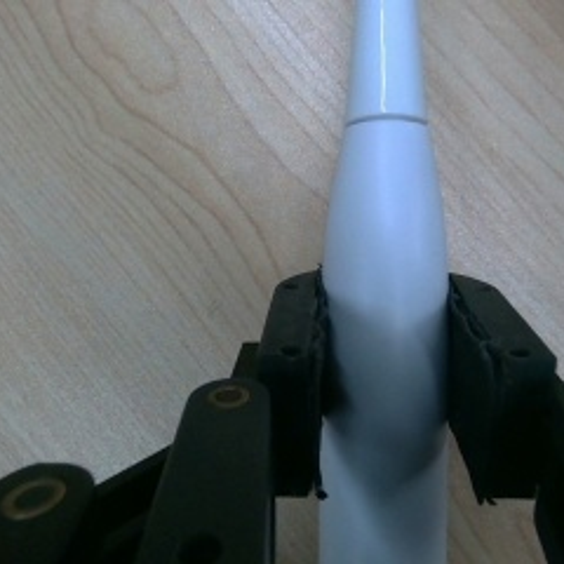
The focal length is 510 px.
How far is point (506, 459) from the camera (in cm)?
7.3
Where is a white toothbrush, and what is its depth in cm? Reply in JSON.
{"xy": [384, 247], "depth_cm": 8.3}
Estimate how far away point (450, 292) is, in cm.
8.9
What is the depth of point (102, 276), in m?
0.112
